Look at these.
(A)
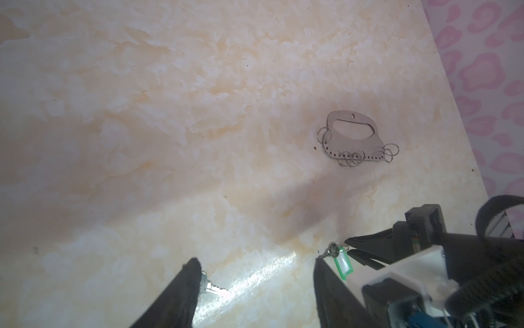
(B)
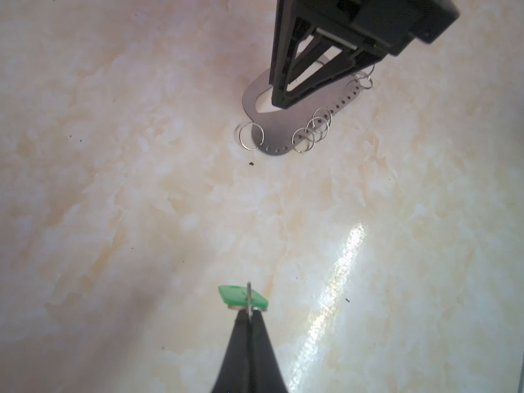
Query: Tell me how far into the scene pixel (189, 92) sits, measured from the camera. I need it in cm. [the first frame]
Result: 22.7
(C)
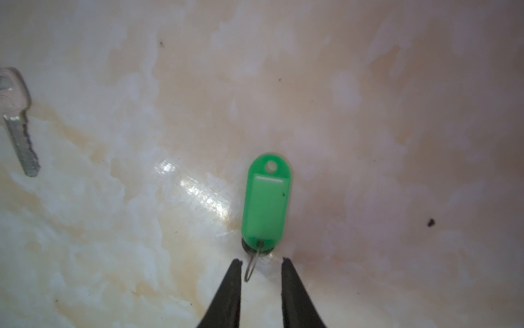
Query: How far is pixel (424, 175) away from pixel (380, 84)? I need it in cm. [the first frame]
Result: 20.4
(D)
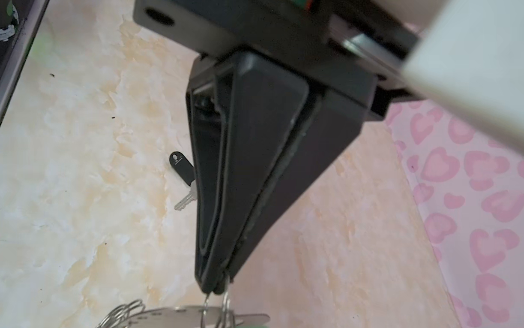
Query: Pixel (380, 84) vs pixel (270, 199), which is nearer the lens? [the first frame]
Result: pixel (270, 199)
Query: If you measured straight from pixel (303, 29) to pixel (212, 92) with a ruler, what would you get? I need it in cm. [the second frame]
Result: 12.6
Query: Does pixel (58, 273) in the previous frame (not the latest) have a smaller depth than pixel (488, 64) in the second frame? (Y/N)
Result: Y.
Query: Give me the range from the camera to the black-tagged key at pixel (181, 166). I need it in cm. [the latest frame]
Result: 34.5
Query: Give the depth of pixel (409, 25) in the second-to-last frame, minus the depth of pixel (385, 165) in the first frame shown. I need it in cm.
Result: -26.8
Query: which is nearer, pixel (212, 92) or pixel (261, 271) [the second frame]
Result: pixel (261, 271)
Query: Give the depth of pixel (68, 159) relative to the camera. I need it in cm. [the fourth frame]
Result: 28.0
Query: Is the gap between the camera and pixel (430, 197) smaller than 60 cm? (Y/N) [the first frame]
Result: Y.
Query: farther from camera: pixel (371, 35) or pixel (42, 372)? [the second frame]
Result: pixel (42, 372)
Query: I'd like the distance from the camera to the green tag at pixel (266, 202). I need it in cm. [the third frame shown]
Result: 9.5
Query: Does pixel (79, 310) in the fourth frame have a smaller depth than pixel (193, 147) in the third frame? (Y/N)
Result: N.
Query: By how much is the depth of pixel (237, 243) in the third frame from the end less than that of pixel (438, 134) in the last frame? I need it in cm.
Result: 49.3
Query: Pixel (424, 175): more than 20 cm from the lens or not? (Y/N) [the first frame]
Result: Y.
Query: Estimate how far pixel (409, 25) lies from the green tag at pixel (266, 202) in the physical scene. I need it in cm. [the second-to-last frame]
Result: 9.6
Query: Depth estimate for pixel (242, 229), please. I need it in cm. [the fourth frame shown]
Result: 9.8
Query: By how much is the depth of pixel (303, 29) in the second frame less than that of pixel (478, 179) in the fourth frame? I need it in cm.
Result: 47.7
